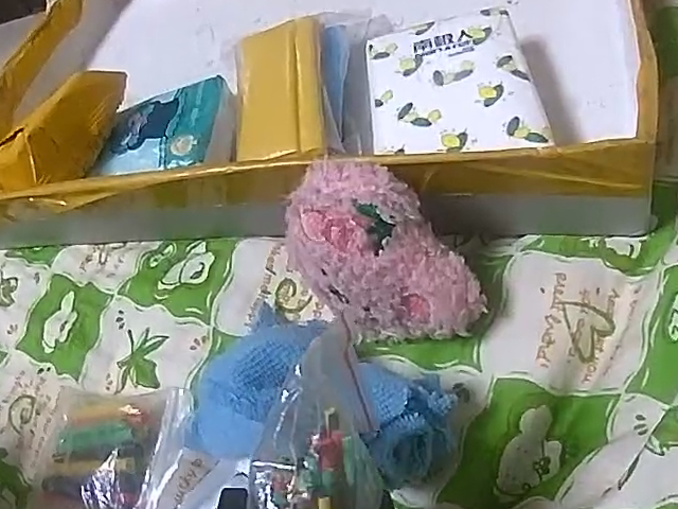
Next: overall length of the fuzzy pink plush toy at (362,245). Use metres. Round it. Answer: approximately 0.05 metres
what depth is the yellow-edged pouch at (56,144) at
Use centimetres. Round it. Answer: approximately 24 centimetres
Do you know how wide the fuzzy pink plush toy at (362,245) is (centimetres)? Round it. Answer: approximately 4 centimetres
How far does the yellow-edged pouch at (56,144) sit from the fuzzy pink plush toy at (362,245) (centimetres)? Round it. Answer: approximately 14 centimetres
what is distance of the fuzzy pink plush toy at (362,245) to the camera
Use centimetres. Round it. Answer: approximately 16 centimetres
